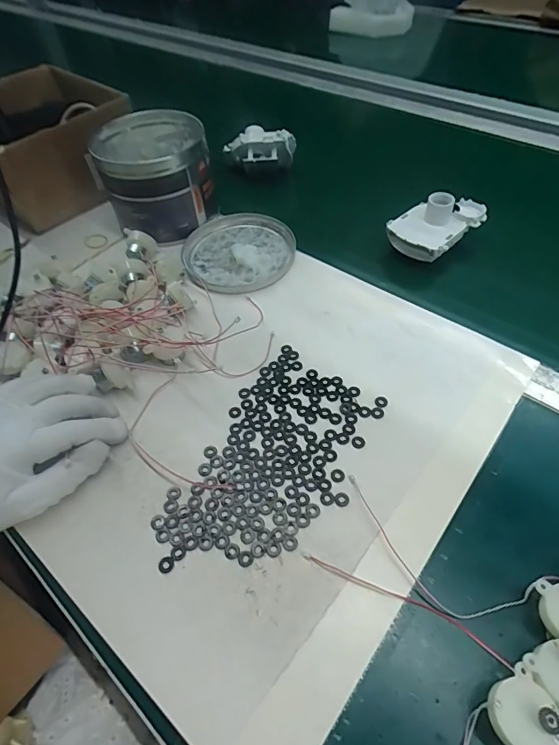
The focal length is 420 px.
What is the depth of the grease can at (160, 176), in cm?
50.2
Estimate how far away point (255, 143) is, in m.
0.565
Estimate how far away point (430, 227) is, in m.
0.444
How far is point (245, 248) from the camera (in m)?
0.482
